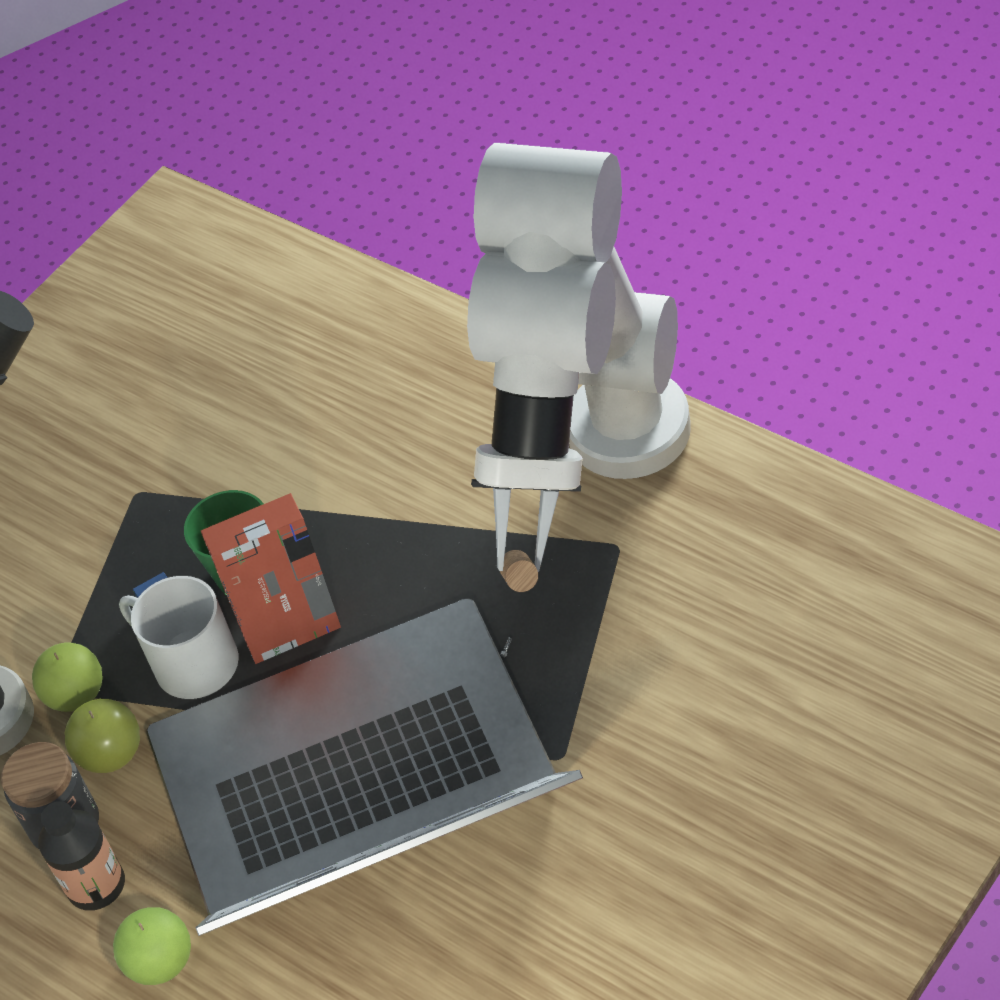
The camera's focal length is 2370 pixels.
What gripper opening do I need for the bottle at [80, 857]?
approximately 0.06 meters

